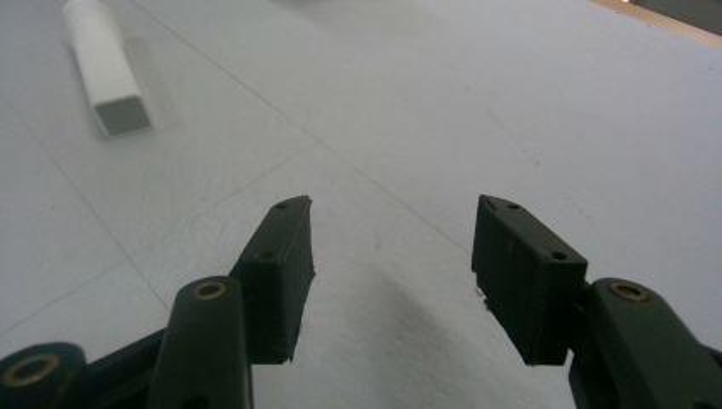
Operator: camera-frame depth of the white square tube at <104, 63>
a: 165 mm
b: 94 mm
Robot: a
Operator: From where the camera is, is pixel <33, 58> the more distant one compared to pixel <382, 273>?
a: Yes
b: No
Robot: a
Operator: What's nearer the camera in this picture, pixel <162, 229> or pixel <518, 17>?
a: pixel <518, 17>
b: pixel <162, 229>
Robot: b
